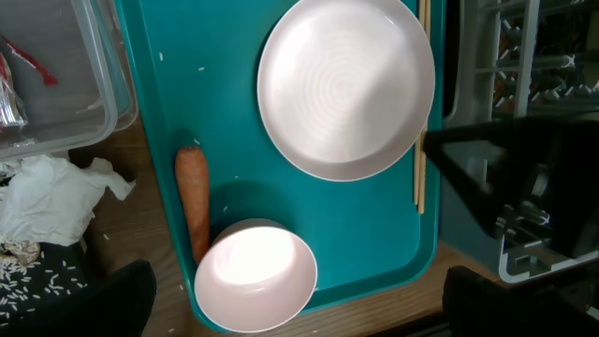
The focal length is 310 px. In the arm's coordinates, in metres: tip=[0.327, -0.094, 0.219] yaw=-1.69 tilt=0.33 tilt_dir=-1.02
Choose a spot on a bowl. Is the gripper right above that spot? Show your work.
Bowl: pixel (256, 275)
Where the gripper would land: (241, 147)
Error right in the picture ≈ 0.011 m
Error up in the picture ≈ -0.143 m
Picture right, in the arm's axes = (cos(yaw), sin(yaw)) = (cos(-1.69), sin(-1.69)) = (-0.119, -0.993)
Picture up, in the arm's axes = (-sin(yaw), cos(yaw)) = (0.993, -0.119)
Move = error right × picture right + error up × picture up = 0.011 × (-0.119, -0.993) + (-0.143) × (0.993, -0.119) = (-0.143, 0.006) m
Target = tip + move = (0.327, -0.094) + (-0.143, 0.006) = (0.184, -0.088) m
Distance to move = √((-0.143)² + 0.006²) = 0.143 m
Lined up (within 0.02 m)? 0.143 ≥ 0.02, so no
